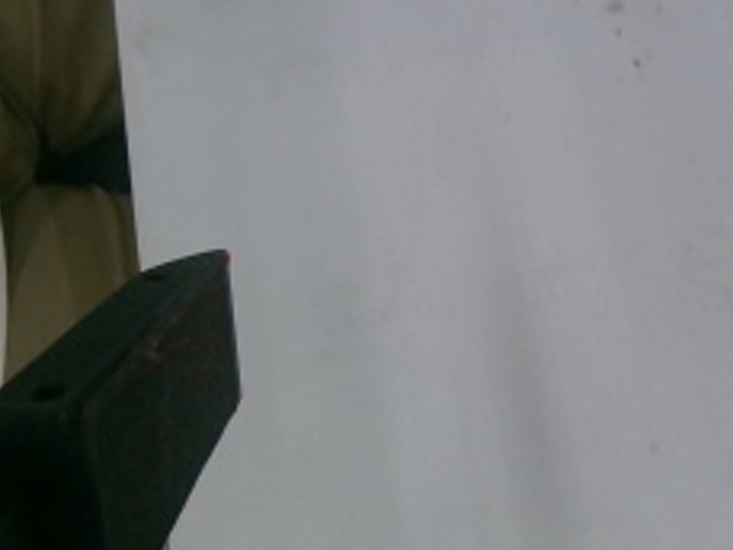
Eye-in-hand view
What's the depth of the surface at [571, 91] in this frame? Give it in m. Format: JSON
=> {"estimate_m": 0.239}
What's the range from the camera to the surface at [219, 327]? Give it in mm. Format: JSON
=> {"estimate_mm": 96}
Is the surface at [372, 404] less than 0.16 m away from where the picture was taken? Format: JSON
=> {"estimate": false}
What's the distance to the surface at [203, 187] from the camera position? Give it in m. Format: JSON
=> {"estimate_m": 0.261}
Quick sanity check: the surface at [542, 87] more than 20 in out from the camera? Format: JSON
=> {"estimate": false}
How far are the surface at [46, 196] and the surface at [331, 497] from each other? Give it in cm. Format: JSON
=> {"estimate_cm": 26.6}
